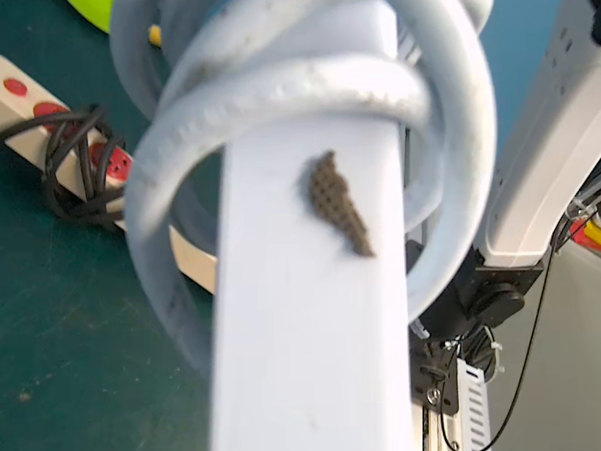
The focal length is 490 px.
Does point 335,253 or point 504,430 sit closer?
point 335,253

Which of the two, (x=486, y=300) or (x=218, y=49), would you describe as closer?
(x=218, y=49)

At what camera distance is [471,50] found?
0.065m

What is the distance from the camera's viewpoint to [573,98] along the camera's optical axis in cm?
31.5

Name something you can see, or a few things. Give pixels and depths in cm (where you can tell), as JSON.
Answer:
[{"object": "cord", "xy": [296, 82]}, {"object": "strip", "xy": [74, 156], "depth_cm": 36.7}]

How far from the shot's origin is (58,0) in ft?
1.701

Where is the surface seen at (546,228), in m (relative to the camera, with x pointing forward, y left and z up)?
(0.397, -0.198, -0.005)

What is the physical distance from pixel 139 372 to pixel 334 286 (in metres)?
0.336

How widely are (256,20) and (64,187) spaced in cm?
35.2

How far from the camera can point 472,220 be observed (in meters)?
0.075

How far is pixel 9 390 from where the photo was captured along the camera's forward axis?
1.028 ft

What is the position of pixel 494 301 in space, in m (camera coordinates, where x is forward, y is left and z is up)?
(0.435, -0.174, -0.066)

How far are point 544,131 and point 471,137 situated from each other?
307 mm

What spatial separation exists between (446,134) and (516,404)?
0.558 meters

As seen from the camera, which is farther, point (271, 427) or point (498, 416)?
point (498, 416)

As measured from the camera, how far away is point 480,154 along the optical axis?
0.070 meters

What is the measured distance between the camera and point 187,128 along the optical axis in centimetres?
6.8

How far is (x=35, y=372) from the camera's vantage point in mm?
327
